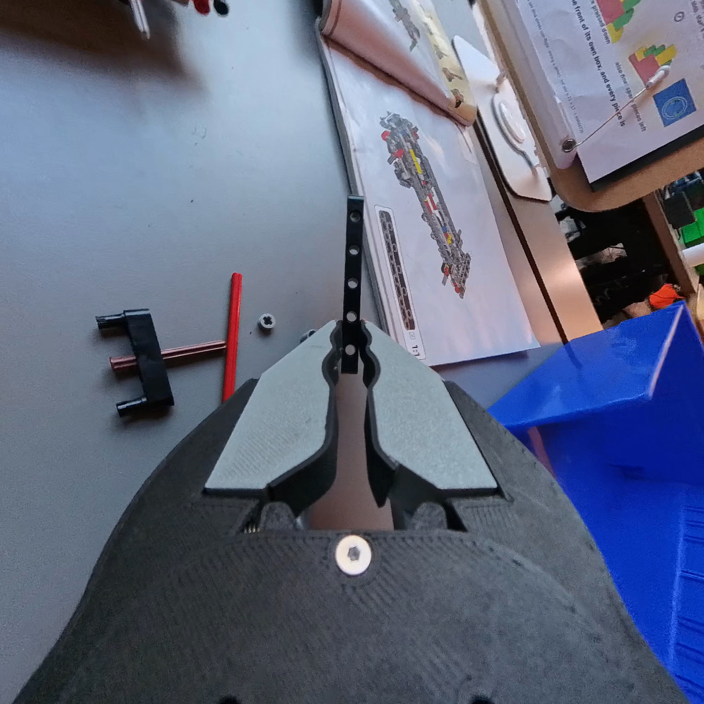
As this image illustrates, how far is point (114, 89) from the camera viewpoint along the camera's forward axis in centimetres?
13.0

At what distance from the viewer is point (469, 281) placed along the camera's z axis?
0.259 meters

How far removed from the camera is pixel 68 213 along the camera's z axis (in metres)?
0.111

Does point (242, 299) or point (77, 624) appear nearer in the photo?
point (77, 624)

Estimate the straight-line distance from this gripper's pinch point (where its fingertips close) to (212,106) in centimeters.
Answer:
13.8

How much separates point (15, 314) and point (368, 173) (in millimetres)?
204

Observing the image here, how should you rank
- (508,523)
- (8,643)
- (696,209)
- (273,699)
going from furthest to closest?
(696,209), (8,643), (508,523), (273,699)

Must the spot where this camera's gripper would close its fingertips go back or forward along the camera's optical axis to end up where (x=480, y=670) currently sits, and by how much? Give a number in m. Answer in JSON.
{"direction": "back", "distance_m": 0.114}

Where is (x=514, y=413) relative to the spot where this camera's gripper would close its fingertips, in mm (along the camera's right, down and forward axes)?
(105, 54, 37)

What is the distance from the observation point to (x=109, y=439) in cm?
10.2

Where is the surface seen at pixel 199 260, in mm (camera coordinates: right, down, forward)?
(-69, -42, 134)

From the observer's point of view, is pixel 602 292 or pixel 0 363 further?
pixel 602 292

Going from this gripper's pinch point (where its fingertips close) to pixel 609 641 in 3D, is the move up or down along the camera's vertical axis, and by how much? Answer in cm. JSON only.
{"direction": "down", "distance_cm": 5.7}

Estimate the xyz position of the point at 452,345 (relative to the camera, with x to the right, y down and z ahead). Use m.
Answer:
(0.076, -0.005, 0.222)

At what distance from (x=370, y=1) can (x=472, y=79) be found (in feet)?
0.766

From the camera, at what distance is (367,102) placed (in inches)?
9.09

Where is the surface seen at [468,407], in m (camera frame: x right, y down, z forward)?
(0.034, 0.016, 0.086)

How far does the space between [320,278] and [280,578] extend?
14.7 centimetres

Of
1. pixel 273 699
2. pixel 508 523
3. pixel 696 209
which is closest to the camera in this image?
pixel 273 699

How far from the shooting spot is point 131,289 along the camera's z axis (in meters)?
0.117

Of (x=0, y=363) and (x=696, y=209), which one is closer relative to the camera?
(x=0, y=363)

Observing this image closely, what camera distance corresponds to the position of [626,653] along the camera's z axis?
0.043m

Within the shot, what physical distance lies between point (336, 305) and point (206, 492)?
12.6cm

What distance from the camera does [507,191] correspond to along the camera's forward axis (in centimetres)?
37.4

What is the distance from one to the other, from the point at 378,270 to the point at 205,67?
0.143m

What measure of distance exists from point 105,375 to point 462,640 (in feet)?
0.415

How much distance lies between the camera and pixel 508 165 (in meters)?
0.387
